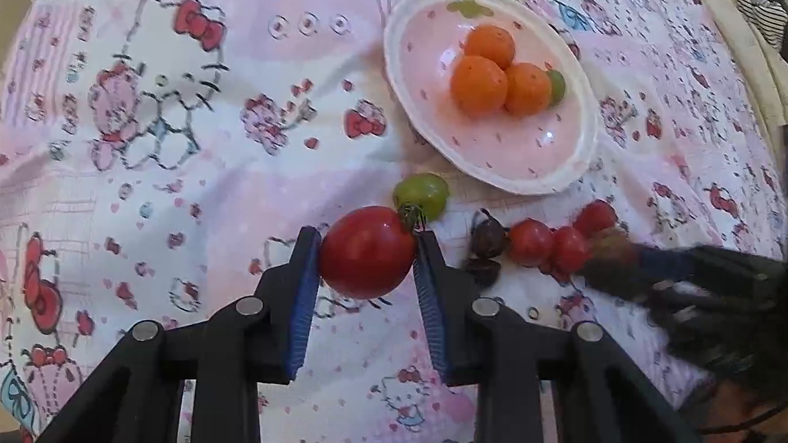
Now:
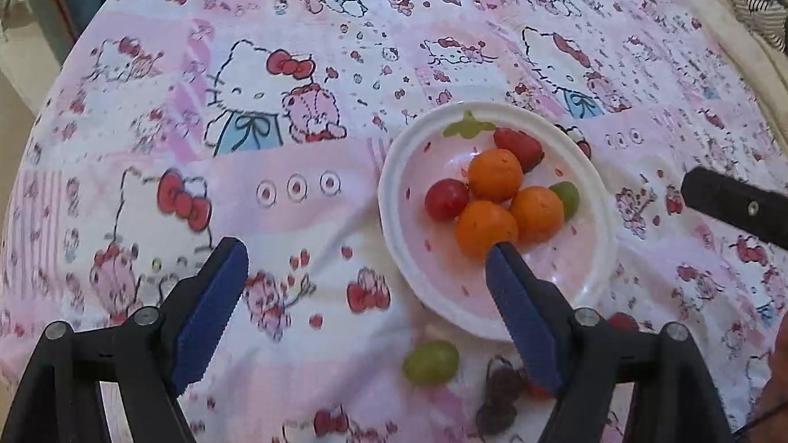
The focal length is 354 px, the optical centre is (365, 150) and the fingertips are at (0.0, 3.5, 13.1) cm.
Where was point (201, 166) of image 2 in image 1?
out of view
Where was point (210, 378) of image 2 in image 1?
[199, 183]
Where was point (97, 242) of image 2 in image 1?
[104, 62]
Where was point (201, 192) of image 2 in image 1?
[216, 18]
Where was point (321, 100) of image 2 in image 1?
out of view
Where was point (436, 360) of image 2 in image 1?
[427, 189]
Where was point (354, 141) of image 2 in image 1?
out of view
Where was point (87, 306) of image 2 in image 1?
[80, 126]
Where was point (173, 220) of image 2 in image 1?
[185, 39]
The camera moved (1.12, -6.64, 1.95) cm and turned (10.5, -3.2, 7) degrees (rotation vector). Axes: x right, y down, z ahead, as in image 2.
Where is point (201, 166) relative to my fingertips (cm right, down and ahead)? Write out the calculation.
Match in image 1: out of view, so can't triangulate
Estimated depth ≈ 23.0 cm
Right of the camera ≈ -11.5 cm
Down from the camera ≈ 1.1 cm
From the fingertips = (right, down, depth) − fingertips = (-11.5, 1.1, 23.0) − (0.0, 3.5, 13.1) = (-11.5, -2.4, 9.9) cm
Between the fingers? no
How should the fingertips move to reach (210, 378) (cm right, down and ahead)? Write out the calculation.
Match in image 1: (199, 183)
Lens distortion: too large to triangulate
Estimated depth ≈ 15.2 cm
Right of the camera ≈ -8.5 cm
Down from the camera ≈ 12.6 cm
From the fingertips = (right, down, depth) − fingertips = (-8.5, 12.6, 15.2) − (0.0, 3.5, 13.1) = (-8.5, 9.1, 2.1) cm
Between the fingers? no
